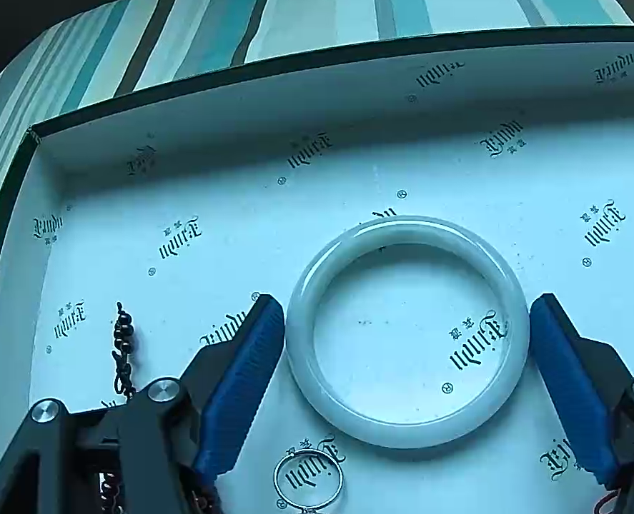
Question: What's the distance from my viewpoint to pixel column 460, row 260?
Answer: approximately 5.2 inches

Question: How far is pixel column 133, row 440 from the tray at pixel column 380, row 88?
Answer: approximately 5.2 inches

Question: Quick one: how much further out is pixel column 153, row 230 than pixel column 493, row 336?
Answer: approximately 1.8 inches

Question: Is it pixel column 289, row 415 or the tray at pixel column 380, row 88 that's closer to the camera?
Answer: pixel column 289, row 415

Question: Work out how much farther pixel column 442, row 38 lies from the camera than pixel column 133, row 440 does.
Answer: approximately 2.3 inches

Question: How far away does pixel column 335, row 310 sit from the point where this was shot?
Answer: approximately 5.3 inches

